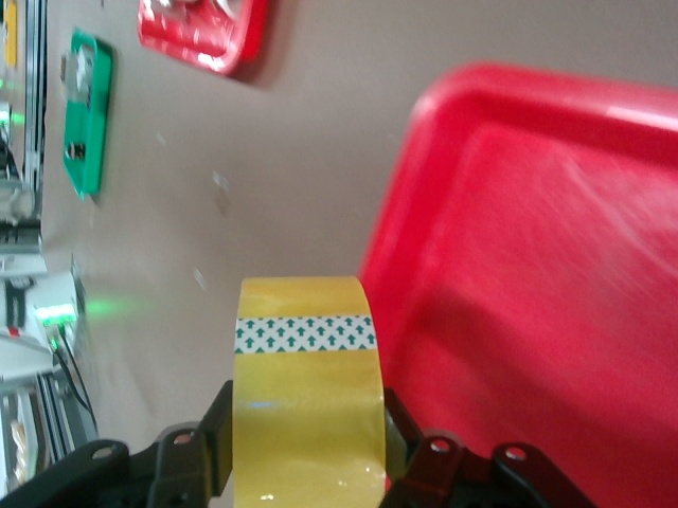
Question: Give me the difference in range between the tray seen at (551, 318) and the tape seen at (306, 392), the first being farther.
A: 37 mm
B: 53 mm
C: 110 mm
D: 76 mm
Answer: D

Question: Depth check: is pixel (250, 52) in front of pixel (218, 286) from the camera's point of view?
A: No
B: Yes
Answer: B

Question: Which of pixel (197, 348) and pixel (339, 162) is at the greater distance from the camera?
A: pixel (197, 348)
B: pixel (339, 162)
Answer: A

